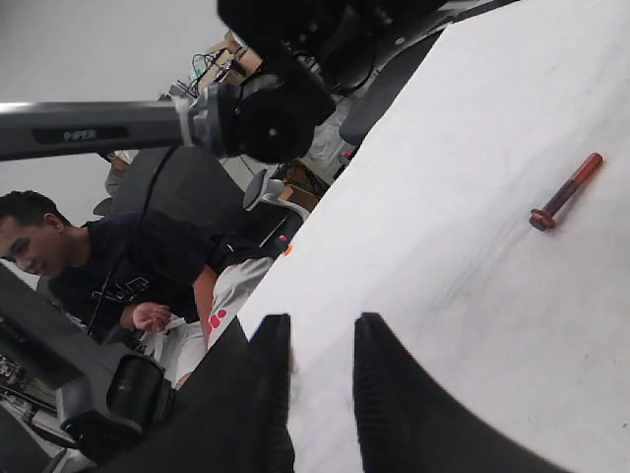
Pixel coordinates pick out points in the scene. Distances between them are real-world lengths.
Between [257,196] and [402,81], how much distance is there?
65.2cm

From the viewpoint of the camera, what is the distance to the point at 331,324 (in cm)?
51.6

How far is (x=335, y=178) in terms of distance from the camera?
246.5 cm

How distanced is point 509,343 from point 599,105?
21.7 cm

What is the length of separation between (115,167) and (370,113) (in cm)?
226.3

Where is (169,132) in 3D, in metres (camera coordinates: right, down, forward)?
(-0.109, -0.059, 0.353)

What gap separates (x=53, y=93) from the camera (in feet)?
10.435

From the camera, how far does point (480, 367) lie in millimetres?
338

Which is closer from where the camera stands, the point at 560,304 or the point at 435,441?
the point at 435,441

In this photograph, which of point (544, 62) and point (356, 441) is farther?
point (544, 62)

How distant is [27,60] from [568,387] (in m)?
3.629

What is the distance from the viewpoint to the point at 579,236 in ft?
1.119

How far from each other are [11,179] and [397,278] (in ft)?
11.387

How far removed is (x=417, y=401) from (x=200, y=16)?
3.598 metres

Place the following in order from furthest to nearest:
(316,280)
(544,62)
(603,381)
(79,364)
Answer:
(316,280), (544,62), (79,364), (603,381)

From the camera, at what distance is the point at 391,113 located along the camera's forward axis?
74.9cm

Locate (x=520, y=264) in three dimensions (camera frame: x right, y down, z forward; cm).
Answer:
(15.1, 3.8, 36.7)

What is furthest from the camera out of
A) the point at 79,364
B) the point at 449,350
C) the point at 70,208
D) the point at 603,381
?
the point at 70,208

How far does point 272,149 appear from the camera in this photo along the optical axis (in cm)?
32.1

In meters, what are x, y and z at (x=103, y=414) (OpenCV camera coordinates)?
(-0.179, 0.166, 0.404)

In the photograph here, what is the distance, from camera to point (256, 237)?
67.24 inches

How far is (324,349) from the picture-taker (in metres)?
0.498

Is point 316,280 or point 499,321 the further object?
point 316,280
